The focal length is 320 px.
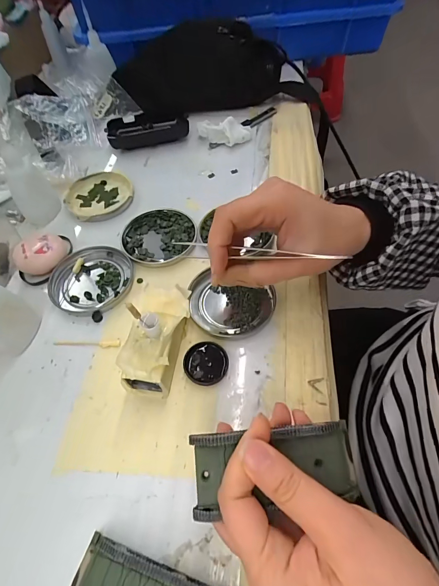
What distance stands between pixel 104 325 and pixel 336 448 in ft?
0.685

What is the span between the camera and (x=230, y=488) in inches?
6.53

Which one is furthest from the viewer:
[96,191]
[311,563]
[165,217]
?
[96,191]

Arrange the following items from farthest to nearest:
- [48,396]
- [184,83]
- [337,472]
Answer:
[184,83] → [48,396] → [337,472]

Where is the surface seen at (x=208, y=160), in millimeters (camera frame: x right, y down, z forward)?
(-14, -175, 426)

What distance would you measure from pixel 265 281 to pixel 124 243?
0.173 meters

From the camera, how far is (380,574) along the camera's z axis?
0.132m

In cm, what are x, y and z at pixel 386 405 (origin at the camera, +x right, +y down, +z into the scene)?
(14.9, 10.0, 28.7)

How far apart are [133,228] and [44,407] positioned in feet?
0.643

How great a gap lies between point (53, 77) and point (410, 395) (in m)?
0.787

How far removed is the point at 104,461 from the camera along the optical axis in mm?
228

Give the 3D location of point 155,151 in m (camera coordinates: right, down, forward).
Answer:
(-0.087, -0.193, 0.441)

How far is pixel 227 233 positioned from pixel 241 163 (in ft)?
0.775

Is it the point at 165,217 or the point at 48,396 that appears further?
the point at 165,217

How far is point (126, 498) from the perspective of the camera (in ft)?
0.711

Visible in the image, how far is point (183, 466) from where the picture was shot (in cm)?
22.3

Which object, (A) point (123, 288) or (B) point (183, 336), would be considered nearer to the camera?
(B) point (183, 336)

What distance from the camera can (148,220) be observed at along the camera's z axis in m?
0.361

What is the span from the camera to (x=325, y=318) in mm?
290

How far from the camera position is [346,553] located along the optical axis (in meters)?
0.139

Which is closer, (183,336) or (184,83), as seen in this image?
(183,336)

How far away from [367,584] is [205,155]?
43.8 centimetres

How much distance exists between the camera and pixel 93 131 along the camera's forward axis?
45.9 centimetres
